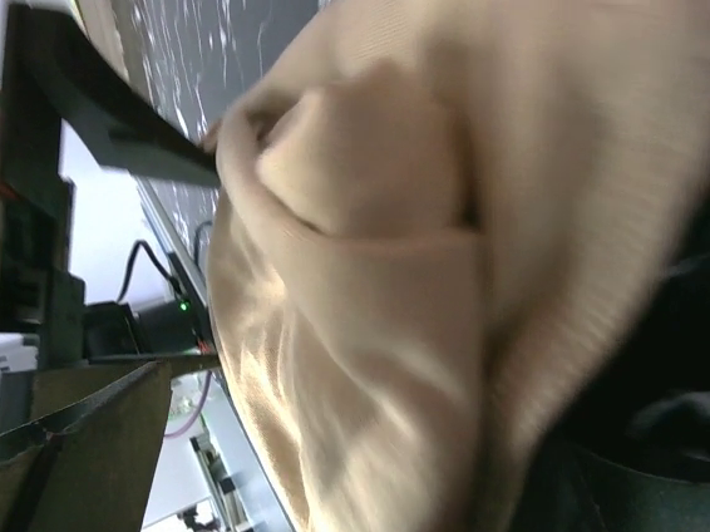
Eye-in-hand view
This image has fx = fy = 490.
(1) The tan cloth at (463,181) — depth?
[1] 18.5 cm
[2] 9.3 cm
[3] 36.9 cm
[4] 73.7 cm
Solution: 2
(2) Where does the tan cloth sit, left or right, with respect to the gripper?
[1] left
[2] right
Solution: 2
